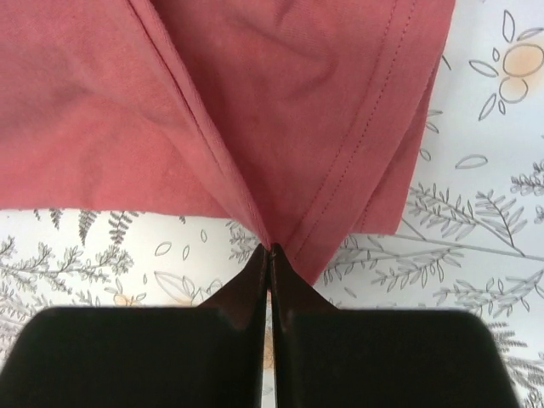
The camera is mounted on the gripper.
Question: Could you check if the spot at pixel x=225, y=54 is closer to the camera than 8.6 inches?
Answer: Yes

Question: Estimate the camera's range to the spot at pixel x=236, y=308. I need it in inches.
Answer: 3.0

Question: Distance between the spot at pixel x=225, y=54 and the spot at pixel x=221, y=203 please
I need it in inches.
Answer: 2.5

Question: Estimate how far from the lens the spot at pixel x=196, y=274 is. I need it in inches.
Answer: 7.1

